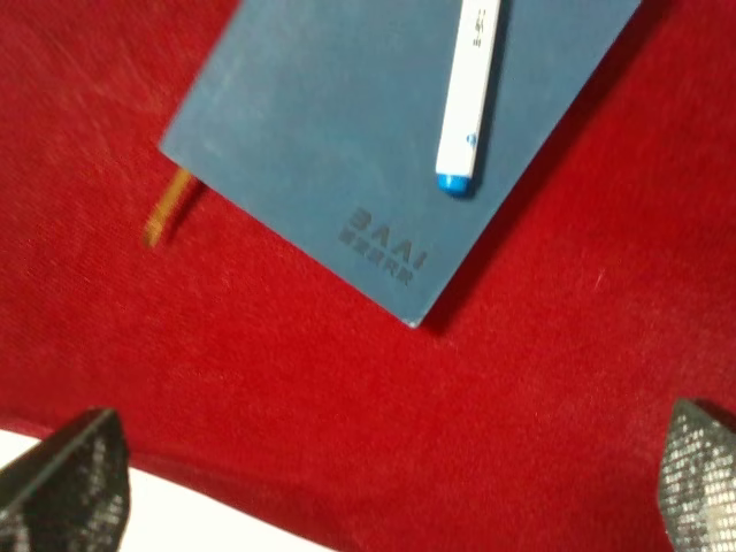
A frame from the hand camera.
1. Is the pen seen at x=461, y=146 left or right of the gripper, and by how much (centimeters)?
About 3.9 centimeters right, I think.
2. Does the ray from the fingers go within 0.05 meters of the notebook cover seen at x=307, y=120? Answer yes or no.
Yes
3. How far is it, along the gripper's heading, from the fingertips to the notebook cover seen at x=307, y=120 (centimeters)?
23.7 centimeters along the approach axis.
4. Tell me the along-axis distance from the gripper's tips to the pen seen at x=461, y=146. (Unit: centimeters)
20.8 centimeters more.
